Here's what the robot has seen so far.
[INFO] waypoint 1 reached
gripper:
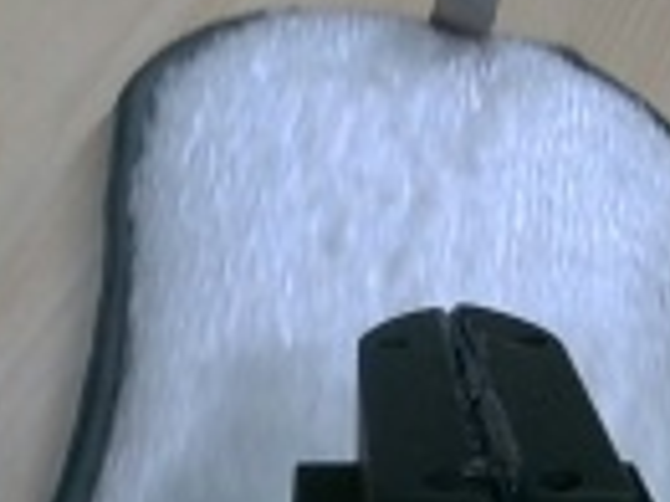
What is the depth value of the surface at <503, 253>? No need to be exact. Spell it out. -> Seventeen centimetres.
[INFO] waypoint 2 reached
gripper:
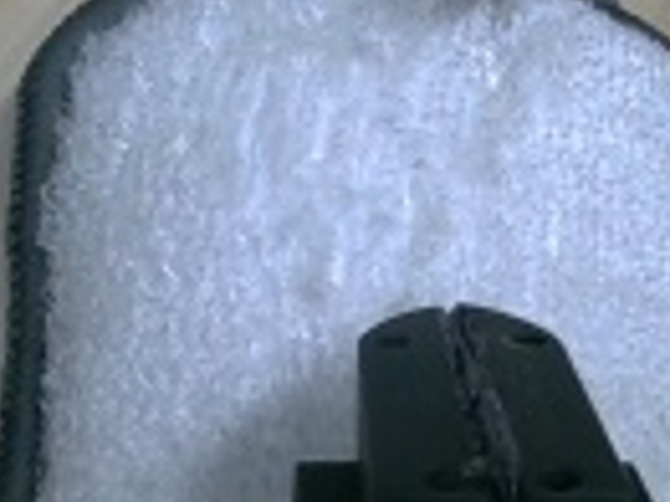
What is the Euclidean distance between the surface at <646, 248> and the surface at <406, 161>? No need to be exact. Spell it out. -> Three centimetres.
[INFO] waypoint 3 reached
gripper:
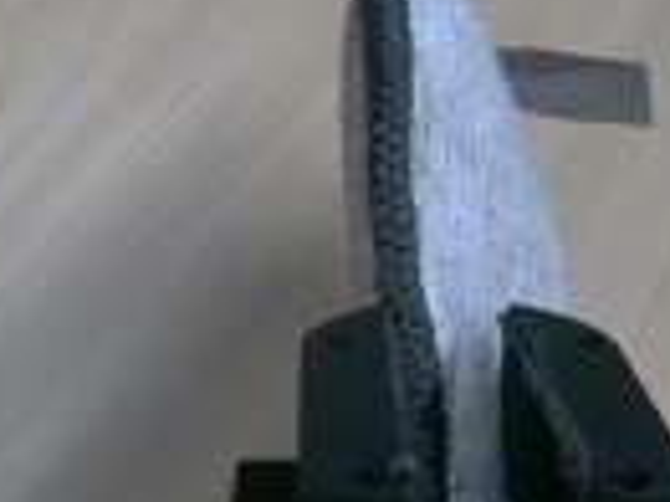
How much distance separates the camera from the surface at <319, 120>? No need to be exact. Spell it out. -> Twenty-three centimetres.
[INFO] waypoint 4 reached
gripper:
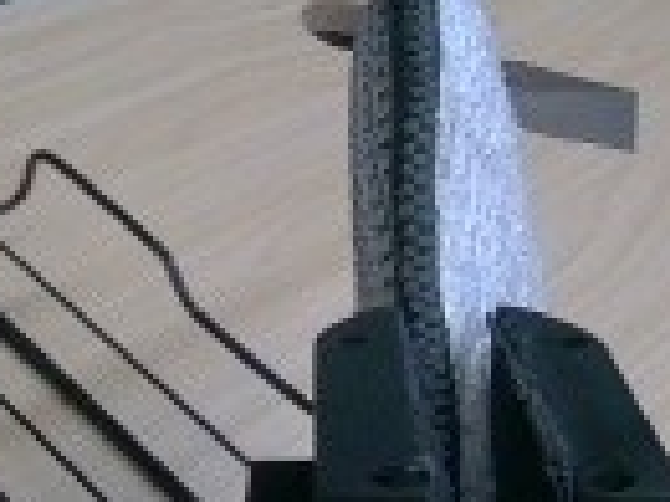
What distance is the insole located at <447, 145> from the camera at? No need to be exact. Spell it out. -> Thirteen centimetres.
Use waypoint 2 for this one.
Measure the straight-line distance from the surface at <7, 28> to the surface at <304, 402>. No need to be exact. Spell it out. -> Seven centimetres.
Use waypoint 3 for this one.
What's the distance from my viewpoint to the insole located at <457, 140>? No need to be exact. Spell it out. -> Thirteen centimetres.
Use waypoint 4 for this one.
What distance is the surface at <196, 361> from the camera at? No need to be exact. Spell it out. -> Thirty-four centimetres.
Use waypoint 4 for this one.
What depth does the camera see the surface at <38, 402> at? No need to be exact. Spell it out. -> Thirty-two centimetres.
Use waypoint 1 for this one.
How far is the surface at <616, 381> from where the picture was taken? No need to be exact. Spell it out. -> Seventeen centimetres.
